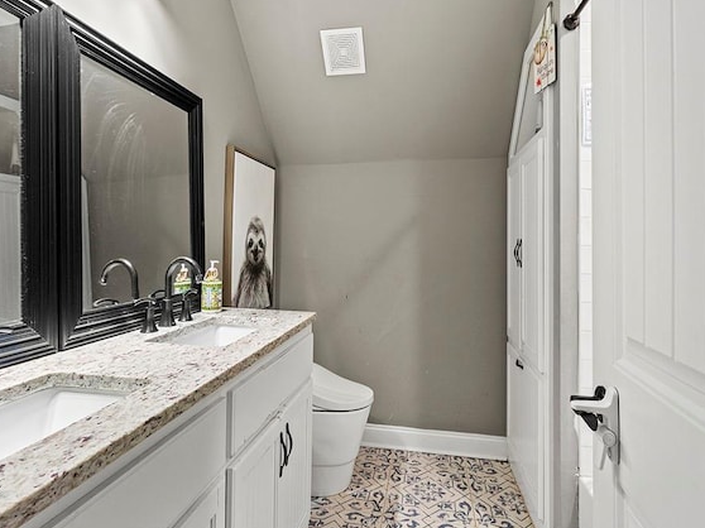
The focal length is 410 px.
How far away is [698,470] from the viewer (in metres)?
0.43

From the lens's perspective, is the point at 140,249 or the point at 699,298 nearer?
the point at 699,298

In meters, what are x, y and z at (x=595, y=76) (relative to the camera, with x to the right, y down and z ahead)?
(0.46, -0.35, 0.77)

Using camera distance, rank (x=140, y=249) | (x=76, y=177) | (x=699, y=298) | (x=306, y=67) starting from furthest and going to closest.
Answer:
1. (x=306, y=67)
2. (x=140, y=249)
3. (x=76, y=177)
4. (x=699, y=298)

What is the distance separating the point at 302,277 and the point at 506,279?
132 centimetres

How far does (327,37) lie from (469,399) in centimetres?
224

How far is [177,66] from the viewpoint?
173 centimetres

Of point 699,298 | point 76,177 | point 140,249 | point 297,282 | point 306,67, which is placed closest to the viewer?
point 699,298

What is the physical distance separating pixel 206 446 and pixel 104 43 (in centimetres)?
125

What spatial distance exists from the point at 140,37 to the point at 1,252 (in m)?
0.92

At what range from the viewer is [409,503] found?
6.69 feet

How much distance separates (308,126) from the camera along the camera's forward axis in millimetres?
2562

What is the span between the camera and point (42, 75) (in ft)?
3.69

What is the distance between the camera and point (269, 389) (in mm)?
1275

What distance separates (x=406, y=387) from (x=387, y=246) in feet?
3.02

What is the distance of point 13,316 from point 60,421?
1.03 feet

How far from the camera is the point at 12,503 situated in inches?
18.6

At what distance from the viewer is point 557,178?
5.14ft

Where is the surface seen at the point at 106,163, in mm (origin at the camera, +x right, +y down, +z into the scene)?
(-782, -319, 1363)

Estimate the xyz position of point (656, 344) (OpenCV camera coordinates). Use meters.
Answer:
(0.41, 0.11, 0.54)

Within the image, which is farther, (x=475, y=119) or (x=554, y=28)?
(x=475, y=119)

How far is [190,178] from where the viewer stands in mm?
1808

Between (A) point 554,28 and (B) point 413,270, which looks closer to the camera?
(A) point 554,28
